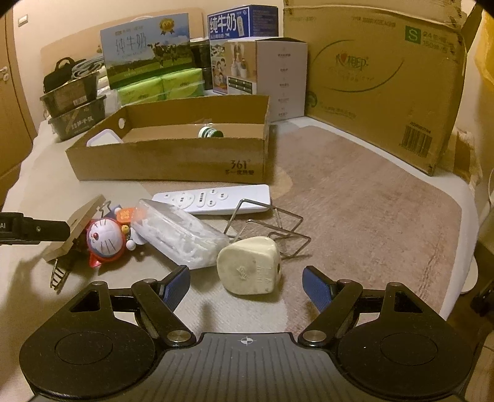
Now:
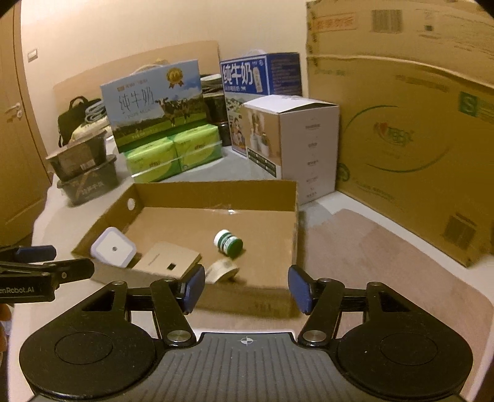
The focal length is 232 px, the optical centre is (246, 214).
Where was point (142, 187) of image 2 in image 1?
[133, 109]
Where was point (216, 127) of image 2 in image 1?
[200, 69]
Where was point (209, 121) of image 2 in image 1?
[194, 66]
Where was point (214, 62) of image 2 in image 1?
[198, 27]
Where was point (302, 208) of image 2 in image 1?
[274, 123]
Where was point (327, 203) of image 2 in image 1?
[297, 122]
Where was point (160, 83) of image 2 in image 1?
[153, 31]
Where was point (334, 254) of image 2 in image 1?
[301, 149]
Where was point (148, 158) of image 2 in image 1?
[139, 90]
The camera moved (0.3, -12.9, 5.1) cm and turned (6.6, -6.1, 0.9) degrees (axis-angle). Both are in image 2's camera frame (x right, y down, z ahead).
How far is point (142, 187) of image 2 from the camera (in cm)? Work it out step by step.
Match in image 1: (133, 109)
Lens distortion: too large to triangulate
Estimated depth ≈ 45.1 cm
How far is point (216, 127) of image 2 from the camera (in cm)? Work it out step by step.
Match in image 1: (200, 69)
Lens distortion: too large to triangulate
Estimated depth ≈ 60.9 cm
